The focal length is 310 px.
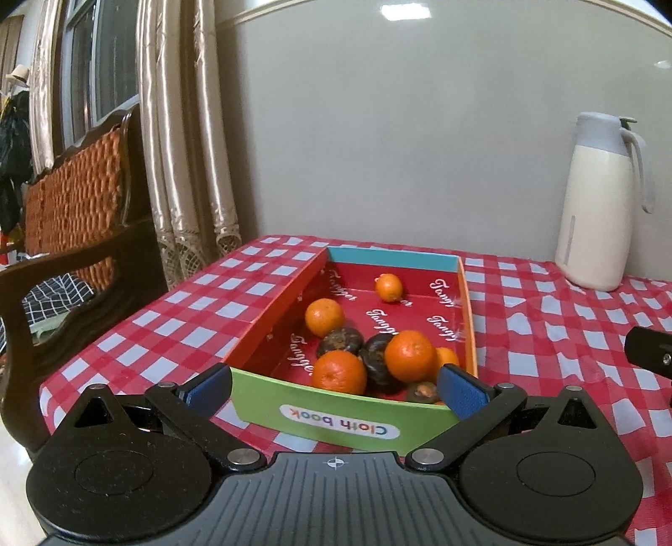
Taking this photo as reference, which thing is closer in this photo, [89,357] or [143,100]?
[89,357]

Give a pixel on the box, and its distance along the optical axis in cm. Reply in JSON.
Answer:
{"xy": [336, 416], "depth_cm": 18.0}

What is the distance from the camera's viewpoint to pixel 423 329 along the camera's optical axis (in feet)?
1.043

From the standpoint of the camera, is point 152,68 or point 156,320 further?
point 152,68

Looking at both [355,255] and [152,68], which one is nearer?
[355,255]

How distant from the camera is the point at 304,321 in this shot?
334 mm

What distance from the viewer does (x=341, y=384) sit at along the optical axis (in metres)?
0.213

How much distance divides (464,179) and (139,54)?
80.2 centimetres

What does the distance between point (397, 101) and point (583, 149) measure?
1.083 ft

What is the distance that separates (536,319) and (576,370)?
89 millimetres

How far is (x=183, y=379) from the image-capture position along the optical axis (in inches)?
10.37

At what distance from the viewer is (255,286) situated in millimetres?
435

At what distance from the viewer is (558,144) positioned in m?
0.395

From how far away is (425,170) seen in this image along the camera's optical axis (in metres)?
0.522

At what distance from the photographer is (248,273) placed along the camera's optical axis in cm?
47.8

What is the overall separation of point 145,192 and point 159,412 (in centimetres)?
79.3

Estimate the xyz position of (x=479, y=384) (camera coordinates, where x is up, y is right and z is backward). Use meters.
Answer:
(-0.034, 0.052, -0.102)

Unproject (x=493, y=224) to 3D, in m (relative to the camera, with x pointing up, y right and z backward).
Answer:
(0.121, 0.287, -0.510)
